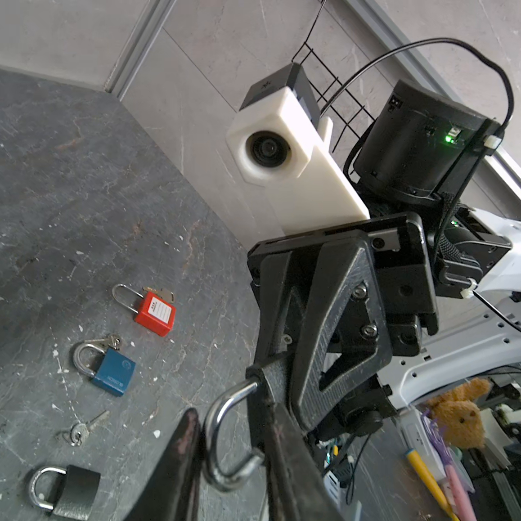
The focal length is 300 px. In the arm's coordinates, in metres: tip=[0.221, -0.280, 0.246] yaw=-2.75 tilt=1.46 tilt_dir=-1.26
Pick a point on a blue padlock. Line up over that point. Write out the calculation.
Blue padlock: at (114, 374)
Going straight down, the gripper lands: below the image
Gap right in the image ≈ 0.012 m
Gap up in the image ≈ 0.148 m
Image right, in the arm's axes = (cos(yaw), sin(yaw)) = (cos(-2.75), sin(-2.75)) = (-0.924, -0.382)
Image up, in the arm's axes = (-sin(yaw), cos(yaw)) = (0.382, -0.924)
Move = gap right × image right + gap up × image up = 0.012 × (-0.924, -0.382) + 0.148 × (0.382, -0.924) = (0.045, -0.141) m
New position = tip + move = (0.221, -0.280) + (0.045, -0.141) = (0.266, -0.421) m
Distance to move = √(0.045² + (-0.141)²) = 0.148 m
Lined up already (within 0.02 m)? 0.148 ≥ 0.02, so no
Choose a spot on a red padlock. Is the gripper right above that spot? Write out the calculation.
Red padlock: at (156, 313)
Going straight down, the gripper lands: below the image
Gap right in the image ≈ 0.036 m
Gap up in the image ≈ 0.236 m
Image right, in the arm's axes = (cos(yaw), sin(yaw)) = (cos(-2.75), sin(-2.75)) = (-0.924, -0.382)
Image up, in the arm's axes = (-sin(yaw), cos(yaw)) = (0.382, -0.924)
Move = gap right × image right + gap up × image up = 0.036 × (-0.924, -0.382) + 0.236 × (0.382, -0.924) = (0.057, -0.232) m
New position = tip + move = (0.221, -0.280) + (0.057, -0.232) = (0.278, -0.512) m
Distance to move = √(0.057² + (-0.232)²) = 0.239 m
Lined up (within 0.02 m)? 0.239 ≥ 0.02, so no
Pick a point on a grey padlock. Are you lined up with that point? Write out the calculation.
Grey padlock: at (81, 480)
Going straight down, the gripper lands: below the image
Gap right in the image ≈ 0.016 m
Gap up in the image ≈ 0.058 m
Image right, in the arm's axes = (cos(yaw), sin(yaw)) = (cos(-2.75), sin(-2.75)) = (-0.924, -0.382)
Image up, in the arm's axes = (-sin(yaw), cos(yaw)) = (0.382, -0.924)
Move = gap right × image right + gap up × image up = 0.016 × (-0.924, -0.382) + 0.058 × (0.382, -0.924) = (0.007, -0.060) m
New position = tip + move = (0.221, -0.280) + (0.007, -0.060) = (0.228, -0.340) m
Distance to move = √(0.007² + (-0.060)²) = 0.060 m
Lined up (within 0.02 m)? 0.060 ≥ 0.02, so no
